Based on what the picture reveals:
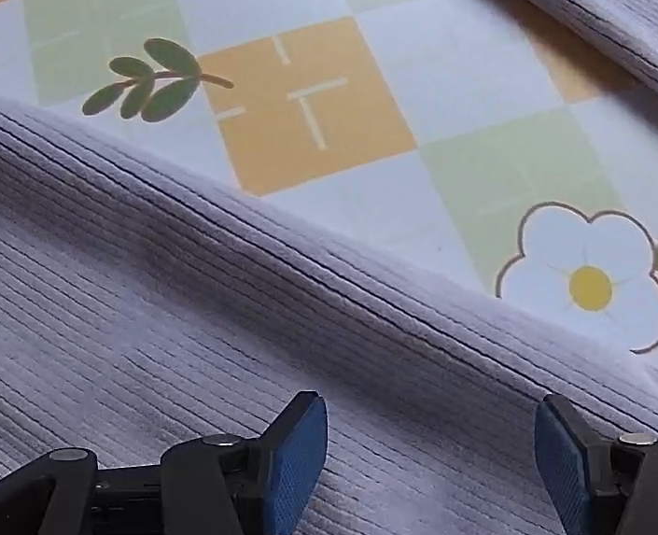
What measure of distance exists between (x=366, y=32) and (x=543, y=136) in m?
0.068

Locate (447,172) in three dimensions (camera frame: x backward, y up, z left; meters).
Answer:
(-0.210, 0.029, -0.036)

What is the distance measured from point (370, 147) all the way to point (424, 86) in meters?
0.029

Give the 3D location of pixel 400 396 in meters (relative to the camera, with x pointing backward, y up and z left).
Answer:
(-0.179, -0.033, -0.018)

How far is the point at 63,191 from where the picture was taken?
190 millimetres

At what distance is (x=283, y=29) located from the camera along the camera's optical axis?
22.5 centimetres

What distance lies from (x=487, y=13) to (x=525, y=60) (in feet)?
0.074

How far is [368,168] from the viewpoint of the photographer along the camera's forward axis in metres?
0.210

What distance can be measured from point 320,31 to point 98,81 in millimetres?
76

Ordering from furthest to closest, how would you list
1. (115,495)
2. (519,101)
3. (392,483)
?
(519,101) → (392,483) → (115,495)

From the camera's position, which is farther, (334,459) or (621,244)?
(621,244)

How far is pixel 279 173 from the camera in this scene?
209mm

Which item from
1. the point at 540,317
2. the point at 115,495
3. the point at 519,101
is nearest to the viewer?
the point at 115,495

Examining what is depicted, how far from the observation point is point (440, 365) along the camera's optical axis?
177mm

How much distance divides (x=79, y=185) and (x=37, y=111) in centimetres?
3.2

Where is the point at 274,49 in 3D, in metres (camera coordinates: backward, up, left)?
(-0.222, 0.071, 0.019)

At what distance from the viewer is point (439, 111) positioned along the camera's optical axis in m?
0.217

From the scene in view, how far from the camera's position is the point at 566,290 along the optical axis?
7.85 inches

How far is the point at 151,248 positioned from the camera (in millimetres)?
188

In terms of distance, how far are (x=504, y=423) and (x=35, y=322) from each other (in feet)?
0.438

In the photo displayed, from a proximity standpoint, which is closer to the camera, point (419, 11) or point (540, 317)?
point (540, 317)

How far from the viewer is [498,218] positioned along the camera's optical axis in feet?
0.676

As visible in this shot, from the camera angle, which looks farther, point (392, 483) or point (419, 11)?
point (419, 11)
